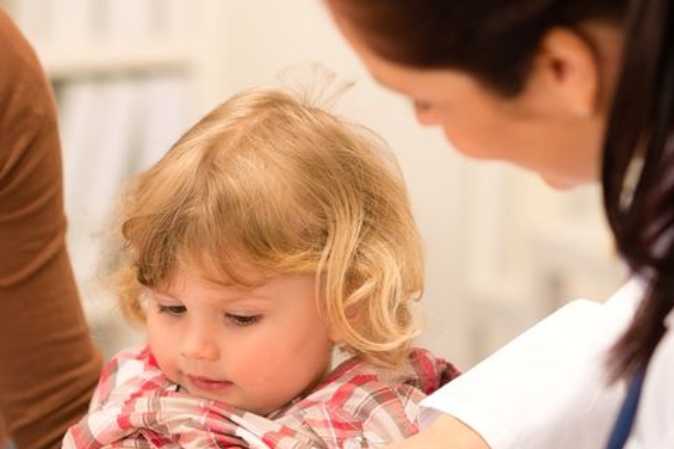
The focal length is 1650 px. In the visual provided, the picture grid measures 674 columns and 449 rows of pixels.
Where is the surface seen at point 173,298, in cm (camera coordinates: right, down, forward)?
(-15, 7, 154)

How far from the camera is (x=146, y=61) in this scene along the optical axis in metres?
3.61

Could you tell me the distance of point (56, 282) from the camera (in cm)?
190

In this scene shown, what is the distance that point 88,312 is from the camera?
11.8ft

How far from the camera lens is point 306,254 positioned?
1.51 metres

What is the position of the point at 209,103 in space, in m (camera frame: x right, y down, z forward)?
(-0.29, -0.27, 3.74)

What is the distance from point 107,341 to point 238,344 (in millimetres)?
2265

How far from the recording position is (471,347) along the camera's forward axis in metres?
3.52

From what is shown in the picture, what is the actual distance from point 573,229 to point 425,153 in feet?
1.95

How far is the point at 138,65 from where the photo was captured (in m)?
3.61

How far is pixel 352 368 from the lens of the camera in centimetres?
157

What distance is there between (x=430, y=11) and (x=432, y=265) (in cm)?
265

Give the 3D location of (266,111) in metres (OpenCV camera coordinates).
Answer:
(-0.07, -0.11, 1.59)

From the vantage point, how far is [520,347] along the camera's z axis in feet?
5.14

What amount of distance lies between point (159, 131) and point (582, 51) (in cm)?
263

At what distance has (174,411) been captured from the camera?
153 cm

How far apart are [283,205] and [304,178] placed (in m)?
0.04

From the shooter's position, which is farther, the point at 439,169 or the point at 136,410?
the point at 439,169

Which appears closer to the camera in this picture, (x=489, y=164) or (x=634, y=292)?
(x=634, y=292)

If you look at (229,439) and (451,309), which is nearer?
(229,439)

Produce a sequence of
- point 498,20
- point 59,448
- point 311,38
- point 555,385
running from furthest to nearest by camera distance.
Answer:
1. point 311,38
2. point 59,448
3. point 555,385
4. point 498,20

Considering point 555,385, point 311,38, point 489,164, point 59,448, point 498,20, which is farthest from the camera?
point 311,38

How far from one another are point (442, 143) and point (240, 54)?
0.63 metres
